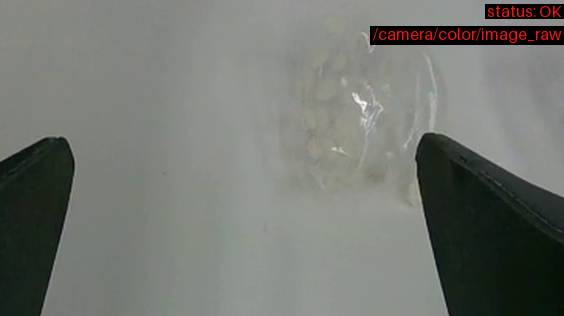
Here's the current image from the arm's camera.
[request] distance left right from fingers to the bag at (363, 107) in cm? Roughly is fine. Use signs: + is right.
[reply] +10
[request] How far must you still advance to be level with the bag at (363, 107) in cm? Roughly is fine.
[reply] 23
